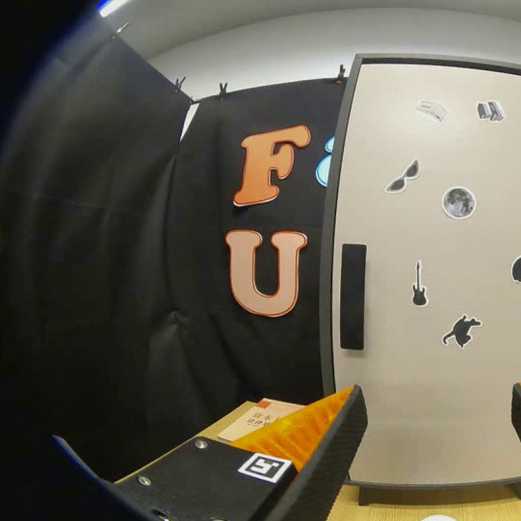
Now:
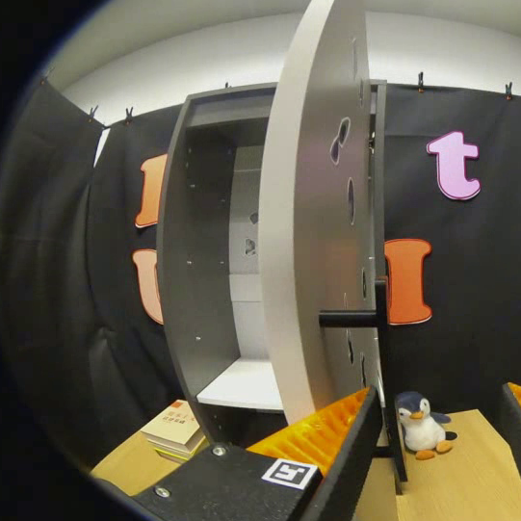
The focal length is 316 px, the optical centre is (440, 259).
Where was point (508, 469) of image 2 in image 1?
out of view
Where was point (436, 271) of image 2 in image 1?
out of view
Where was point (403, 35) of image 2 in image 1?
[509, 40]
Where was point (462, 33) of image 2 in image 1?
out of view
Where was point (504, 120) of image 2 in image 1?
out of view
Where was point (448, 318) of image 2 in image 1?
out of view
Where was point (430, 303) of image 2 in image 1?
out of view
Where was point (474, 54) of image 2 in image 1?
out of view
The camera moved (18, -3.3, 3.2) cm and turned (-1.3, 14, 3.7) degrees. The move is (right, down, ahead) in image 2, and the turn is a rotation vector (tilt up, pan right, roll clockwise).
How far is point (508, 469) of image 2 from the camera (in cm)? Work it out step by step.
Same point in image 1: out of view, so can't triangulate
Depth: about 57.1 cm
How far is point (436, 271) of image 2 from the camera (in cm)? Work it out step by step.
Same point in image 1: out of view, so can't triangulate
Depth: about 103.8 cm
